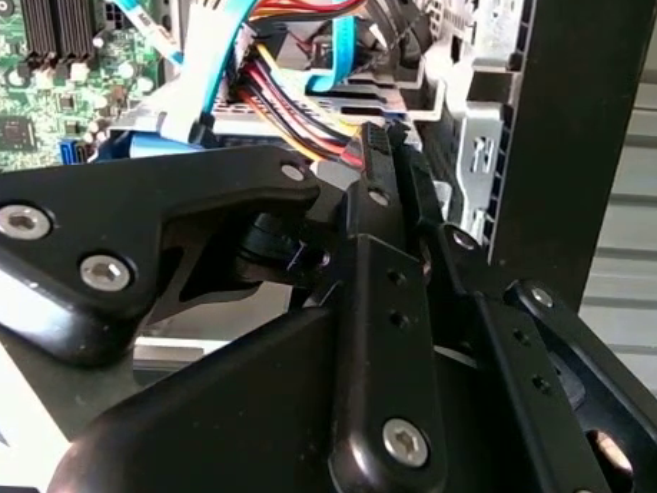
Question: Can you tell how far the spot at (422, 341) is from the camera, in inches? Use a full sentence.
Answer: The spot at (422, 341) has a depth from the camera of 3.3 in.

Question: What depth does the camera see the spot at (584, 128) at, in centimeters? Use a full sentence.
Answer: Relative to the camera, the spot at (584, 128) sits at a depth of 17.1 cm.

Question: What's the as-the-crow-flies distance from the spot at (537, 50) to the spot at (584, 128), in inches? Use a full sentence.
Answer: In the real scene, the spot at (537, 50) and the spot at (584, 128) are separated by 1.2 in, point to point.

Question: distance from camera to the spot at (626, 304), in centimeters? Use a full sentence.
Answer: From the viewpoint of this photo, the spot at (626, 304) is 42.0 cm away.

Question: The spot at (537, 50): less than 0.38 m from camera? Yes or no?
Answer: Yes.

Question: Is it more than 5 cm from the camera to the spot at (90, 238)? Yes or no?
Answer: Yes.

